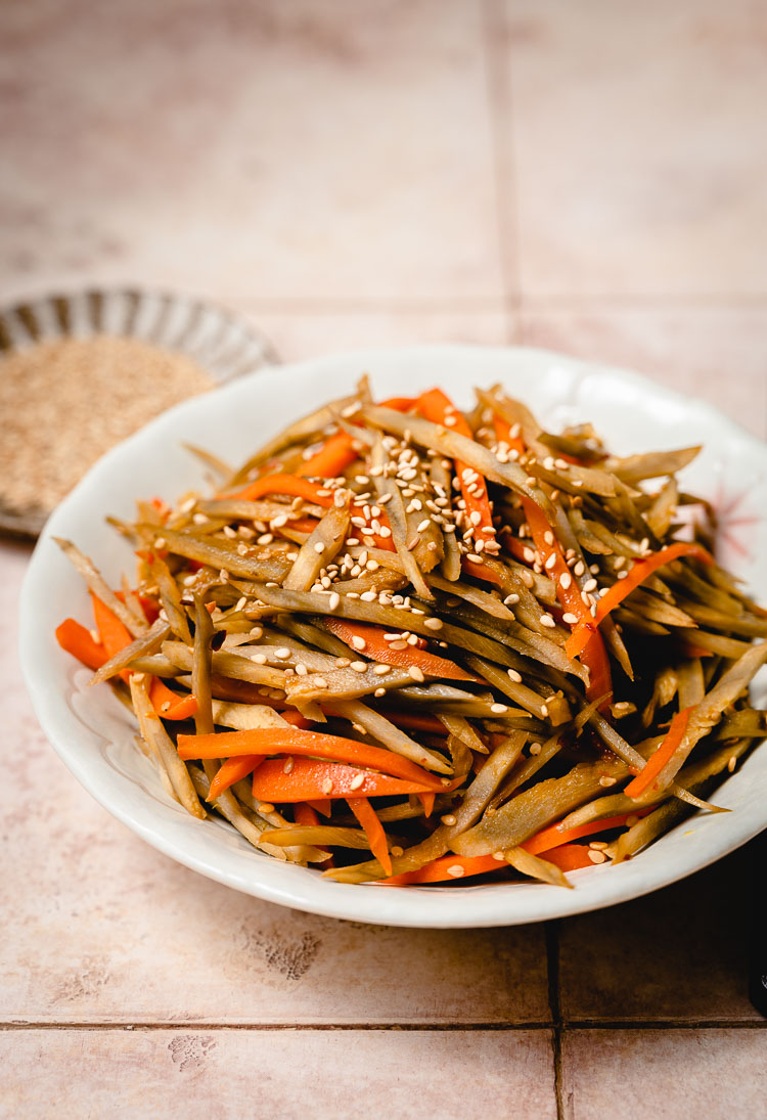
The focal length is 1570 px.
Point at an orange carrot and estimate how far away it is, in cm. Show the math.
Pixel: (304, 747)
Edges: (180, 735), (440, 780)
Apparent span = √((440 - 180)² + (780 - 735)²) = 264 px
True span ≈ 5.7 cm
Depth = focal length × true span / apparent span = 1570 × 5.7 / 264 = 33.9 cm
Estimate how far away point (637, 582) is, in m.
0.361
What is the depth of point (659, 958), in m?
0.365
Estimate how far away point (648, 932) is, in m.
0.369
